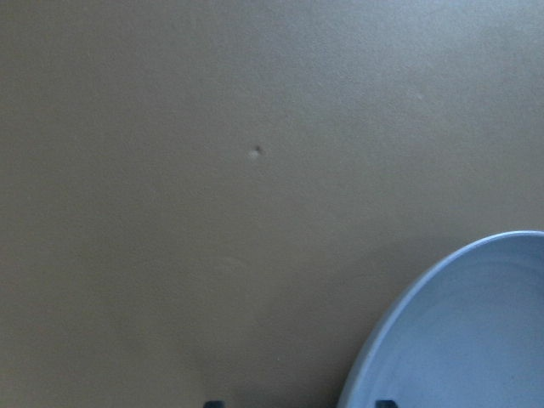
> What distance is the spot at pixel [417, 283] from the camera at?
It's about 19.0 cm away.
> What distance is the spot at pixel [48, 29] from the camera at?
It's about 14.9 cm away.
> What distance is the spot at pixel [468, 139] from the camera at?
It's about 22.0 cm away.
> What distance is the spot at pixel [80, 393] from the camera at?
It's about 14.2 cm away.
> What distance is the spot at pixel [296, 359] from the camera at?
It's about 17.2 cm away.
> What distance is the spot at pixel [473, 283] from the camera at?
It's about 20.4 cm away.
